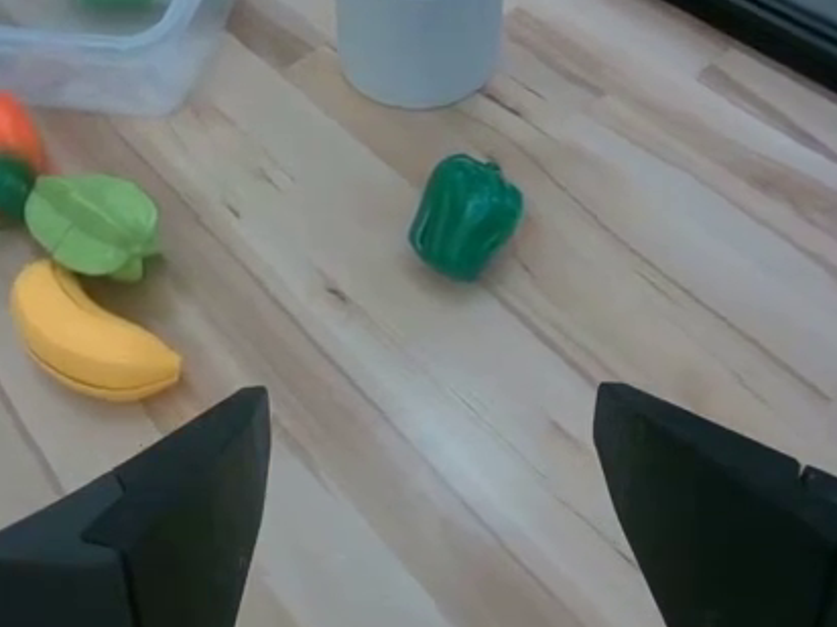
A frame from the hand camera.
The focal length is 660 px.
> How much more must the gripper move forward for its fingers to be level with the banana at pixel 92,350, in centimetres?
15.4
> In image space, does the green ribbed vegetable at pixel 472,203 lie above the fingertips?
yes
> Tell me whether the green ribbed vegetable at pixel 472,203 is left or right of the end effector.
right
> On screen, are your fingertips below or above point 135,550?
above
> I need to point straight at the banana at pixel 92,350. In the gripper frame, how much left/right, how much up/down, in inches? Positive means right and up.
(-5.1, -2.5)
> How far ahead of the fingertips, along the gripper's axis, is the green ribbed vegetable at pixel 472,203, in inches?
7.7
